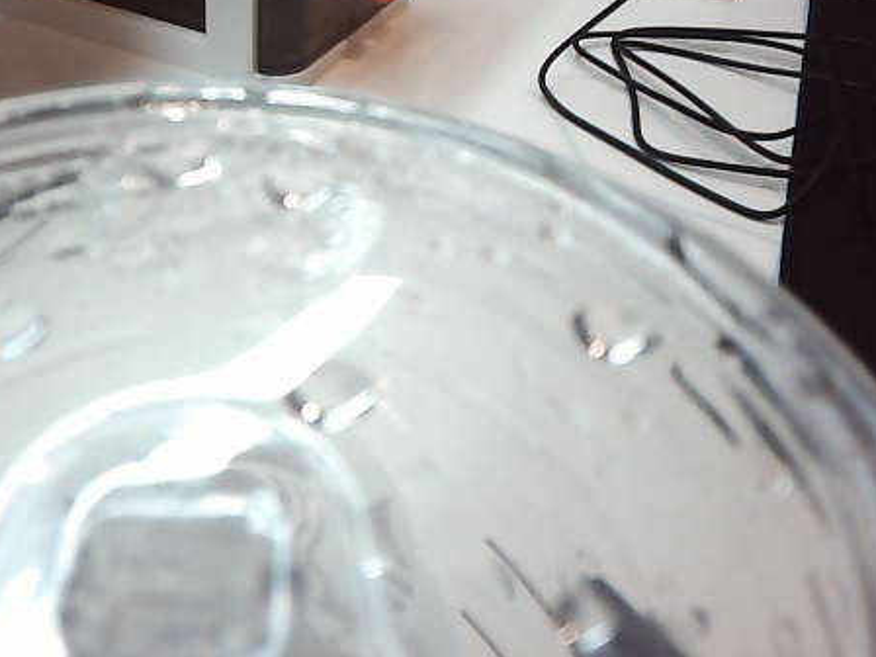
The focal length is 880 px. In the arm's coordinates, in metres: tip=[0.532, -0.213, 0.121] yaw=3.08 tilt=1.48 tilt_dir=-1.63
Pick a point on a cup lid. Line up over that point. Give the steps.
Cup lid: at (255, 448)
Where the gripper would land: below the image
Gap right in the image ≈ -0.007 m
Gap up in the image ≈ 0.090 m
Image right, in the arm's axes = (cos(yaw), sin(yaw)) = (cos(3.08), sin(3.08)) = (-0.998, 0.062)
Image up, in the arm's axes = (-sin(yaw), cos(yaw)) = (-0.062, -0.998)
Move = gap right × image right + gap up × image up = -0.007 × (-0.998, 0.062) + 0.090 × (-0.062, -0.998) = (0.001, -0.090) m
Target = tip + move = (0.532, -0.213) + (0.001, -0.090) = (0.533, -0.303) m
Length of the move = √(0.001² + (-0.090)²) = 0.090 m
Lined up to begin with (within 0.02 m)? 0.090 ≥ 0.02, so no
